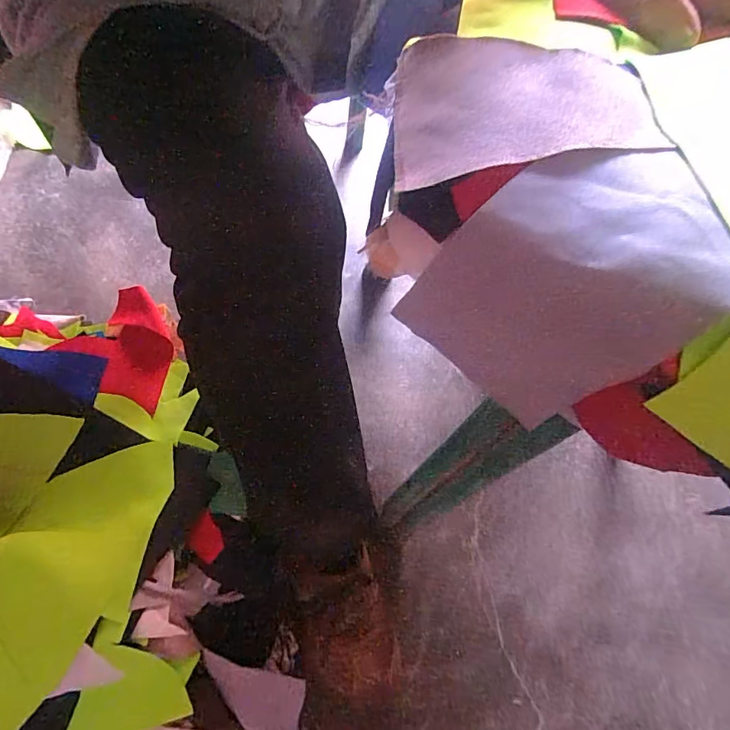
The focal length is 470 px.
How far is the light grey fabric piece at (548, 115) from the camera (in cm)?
24.8
